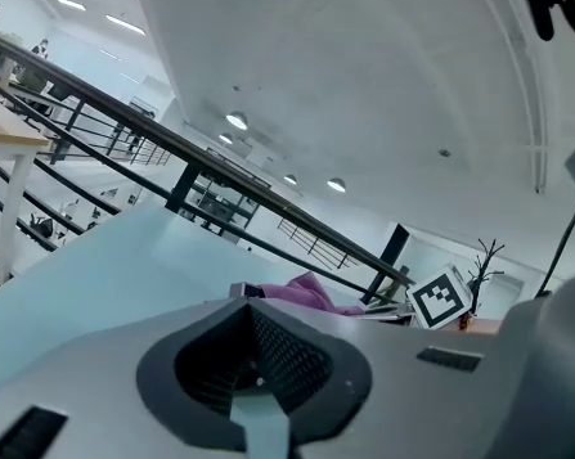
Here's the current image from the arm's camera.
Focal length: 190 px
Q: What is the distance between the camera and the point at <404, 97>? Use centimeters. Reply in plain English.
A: The distance between the lens and the point at <404, 97> is 229.1 cm.
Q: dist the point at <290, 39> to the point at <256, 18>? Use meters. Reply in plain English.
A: distance from the point at <290, 39> to the point at <256, 18> is roughly 0.597 m
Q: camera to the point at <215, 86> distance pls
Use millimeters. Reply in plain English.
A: From the lens, the point at <215, 86> is about 3585 mm away.
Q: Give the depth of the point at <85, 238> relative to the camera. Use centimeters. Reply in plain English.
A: Relative to the camera, the point at <85, 238> sits at a depth of 22.8 cm.
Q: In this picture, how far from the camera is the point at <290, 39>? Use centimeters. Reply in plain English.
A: From where the picture was taken, the point at <290, 39> is about 207.4 cm away.
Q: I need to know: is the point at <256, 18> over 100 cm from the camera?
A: yep
